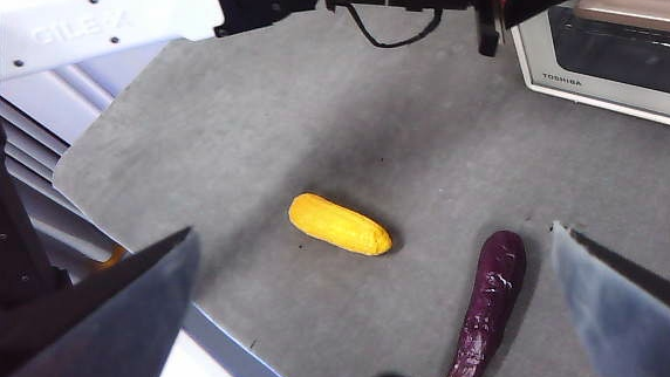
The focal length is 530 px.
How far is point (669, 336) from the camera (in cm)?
7.5
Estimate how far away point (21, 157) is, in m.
1.448
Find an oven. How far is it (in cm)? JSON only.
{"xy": [655, 57], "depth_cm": 45.0}
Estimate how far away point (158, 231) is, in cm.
70.6
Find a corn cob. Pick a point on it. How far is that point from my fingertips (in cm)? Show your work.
Where the fingertips would meet: pixel (382, 239), depth ≈ 13.4 cm
Corn cob: pixel (339, 225), depth ≈ 55.9 cm
Forward = object depth - fingertip depth = 55.9 - 13.4 = 42.5 cm
Right of the fingertips ≈ -4.6 cm
Down from the fingertips ≈ 6.7 cm
Straight-line distance = √(forward² + right² + down²) = √(42.5² + (-4.6)² + 6.7²) = 43.3 cm
